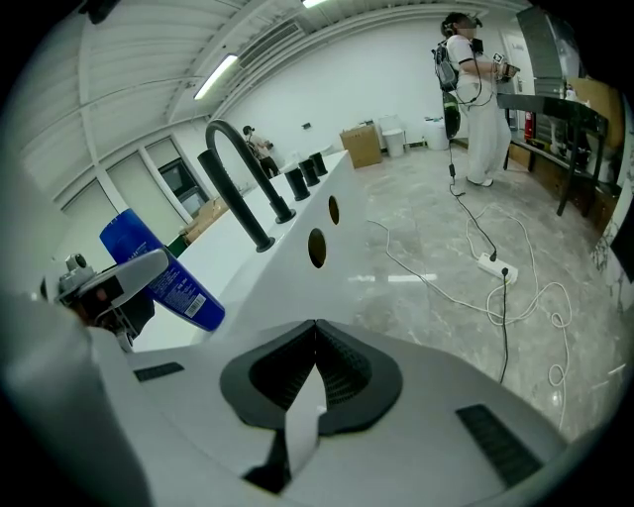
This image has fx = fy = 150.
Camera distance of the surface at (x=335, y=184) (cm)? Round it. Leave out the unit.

56

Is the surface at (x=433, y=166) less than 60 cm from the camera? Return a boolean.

false

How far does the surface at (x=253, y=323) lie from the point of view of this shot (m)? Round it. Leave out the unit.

0.20

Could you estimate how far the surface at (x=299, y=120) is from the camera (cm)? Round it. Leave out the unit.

265

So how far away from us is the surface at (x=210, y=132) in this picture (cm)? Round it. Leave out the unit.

25

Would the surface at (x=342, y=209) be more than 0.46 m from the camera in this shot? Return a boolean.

true

